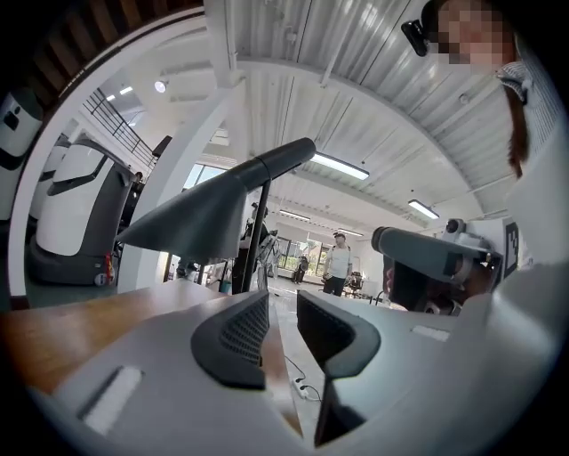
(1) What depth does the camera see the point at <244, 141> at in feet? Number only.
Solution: 7.4
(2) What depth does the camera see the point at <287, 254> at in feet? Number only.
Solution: 15.9
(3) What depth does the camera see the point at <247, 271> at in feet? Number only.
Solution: 0.6
